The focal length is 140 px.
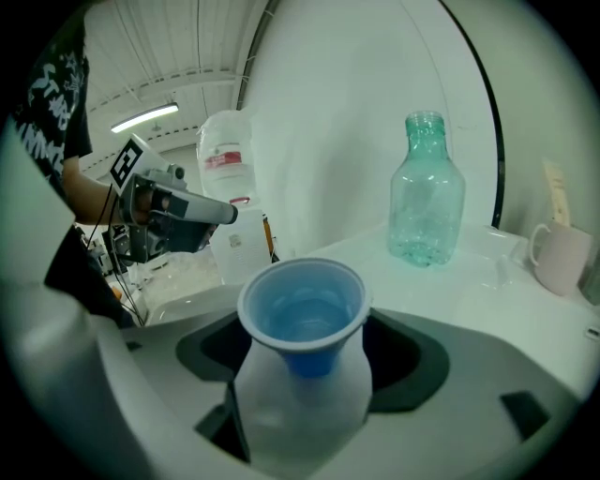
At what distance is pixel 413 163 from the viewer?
0.178 metres

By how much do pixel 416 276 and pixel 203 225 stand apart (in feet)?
1.038

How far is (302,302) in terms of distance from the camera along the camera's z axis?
0.095 meters

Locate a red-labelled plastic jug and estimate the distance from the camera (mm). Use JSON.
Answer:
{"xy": [224, 156], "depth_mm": 557}

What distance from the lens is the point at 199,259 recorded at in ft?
7.501

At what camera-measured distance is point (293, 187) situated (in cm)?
87.9

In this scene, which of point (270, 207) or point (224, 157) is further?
point (270, 207)

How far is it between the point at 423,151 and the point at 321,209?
0.528 m

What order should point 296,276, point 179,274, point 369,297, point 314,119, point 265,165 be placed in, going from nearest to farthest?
1. point 369,297
2. point 296,276
3. point 314,119
4. point 265,165
5. point 179,274

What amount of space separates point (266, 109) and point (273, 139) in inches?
14.16

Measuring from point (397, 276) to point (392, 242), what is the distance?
10.2 centimetres

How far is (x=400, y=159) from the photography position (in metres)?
0.294

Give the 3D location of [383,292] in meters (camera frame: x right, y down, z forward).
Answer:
(0.102, 0.069, 0.158)

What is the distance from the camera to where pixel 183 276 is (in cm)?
187.7

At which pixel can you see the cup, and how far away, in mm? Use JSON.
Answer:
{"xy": [302, 314], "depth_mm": 97}

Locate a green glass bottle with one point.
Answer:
(427,193)

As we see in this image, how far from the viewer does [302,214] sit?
86.2 centimetres

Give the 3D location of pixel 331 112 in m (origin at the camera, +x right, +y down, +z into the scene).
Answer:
(0.110, -0.487, 0.434)

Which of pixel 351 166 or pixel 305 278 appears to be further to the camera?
pixel 351 166

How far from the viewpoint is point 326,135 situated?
500 millimetres
